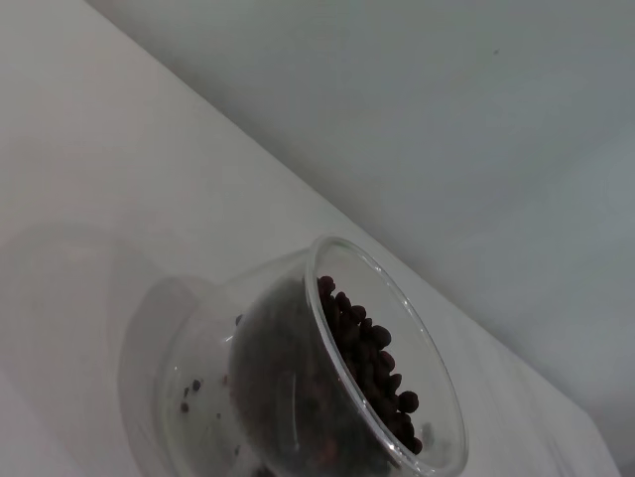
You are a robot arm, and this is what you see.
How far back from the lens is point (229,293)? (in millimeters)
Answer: 275 millimeters
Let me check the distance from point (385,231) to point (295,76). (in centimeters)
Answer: 18 centimeters
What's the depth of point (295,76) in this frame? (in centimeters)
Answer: 39 centimeters
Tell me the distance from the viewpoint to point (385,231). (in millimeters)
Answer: 516 millimeters
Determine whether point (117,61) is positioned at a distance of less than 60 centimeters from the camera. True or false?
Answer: True
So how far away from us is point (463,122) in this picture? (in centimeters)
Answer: 44 centimeters
